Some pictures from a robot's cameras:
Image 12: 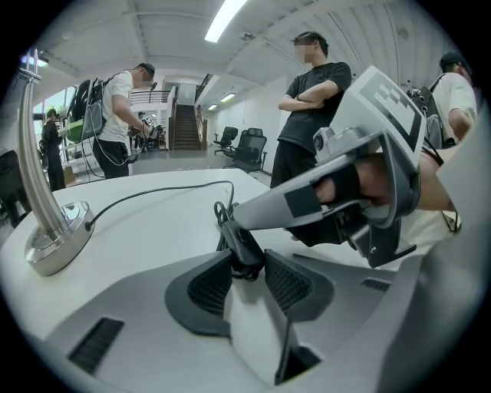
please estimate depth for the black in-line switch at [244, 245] around 10.1 cm
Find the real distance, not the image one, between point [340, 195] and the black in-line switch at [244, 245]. around 8.8 cm
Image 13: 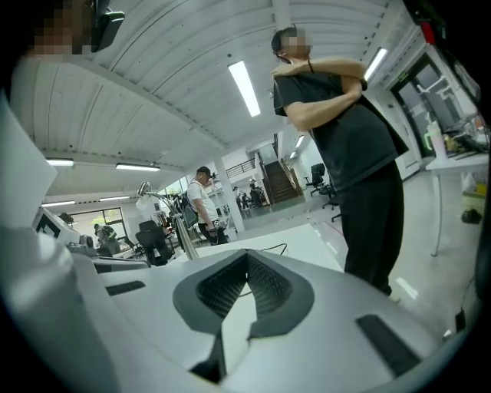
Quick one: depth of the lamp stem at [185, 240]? around 37.5 cm
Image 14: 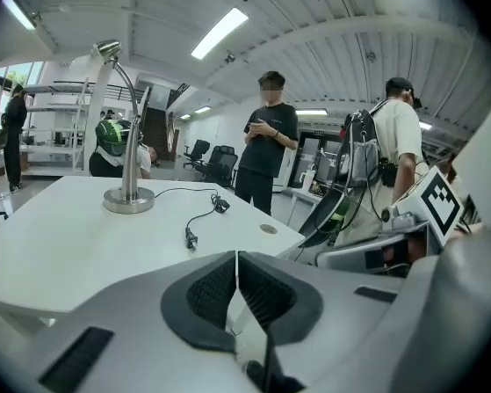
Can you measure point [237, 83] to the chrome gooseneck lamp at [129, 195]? around 360.5 cm
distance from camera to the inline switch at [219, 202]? around 43.7 cm
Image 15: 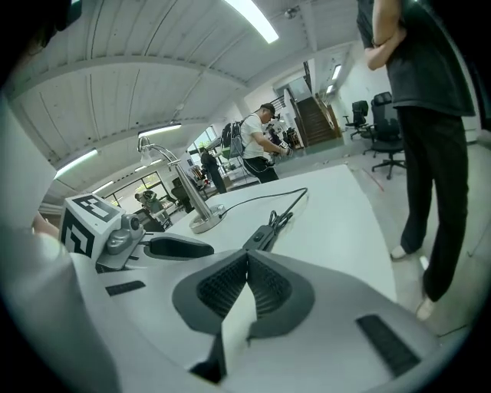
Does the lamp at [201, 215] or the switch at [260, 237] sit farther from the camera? the lamp
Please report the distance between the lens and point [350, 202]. around 18.1 cm
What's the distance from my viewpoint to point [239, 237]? around 25.7 cm
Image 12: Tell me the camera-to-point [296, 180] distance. around 7.5 cm
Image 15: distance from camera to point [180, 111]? around 242.1 cm
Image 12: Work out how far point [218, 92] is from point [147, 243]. around 514.8 cm
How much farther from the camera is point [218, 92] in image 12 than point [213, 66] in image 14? 139.3 cm
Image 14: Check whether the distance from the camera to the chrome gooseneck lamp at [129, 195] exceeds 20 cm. yes
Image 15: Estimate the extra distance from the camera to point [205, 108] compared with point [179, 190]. around 84.7 cm
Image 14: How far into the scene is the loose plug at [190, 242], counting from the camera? around 23.5 cm
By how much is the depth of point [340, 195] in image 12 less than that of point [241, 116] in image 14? 331.8 cm
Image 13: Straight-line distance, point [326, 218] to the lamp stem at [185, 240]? around 257.7 cm
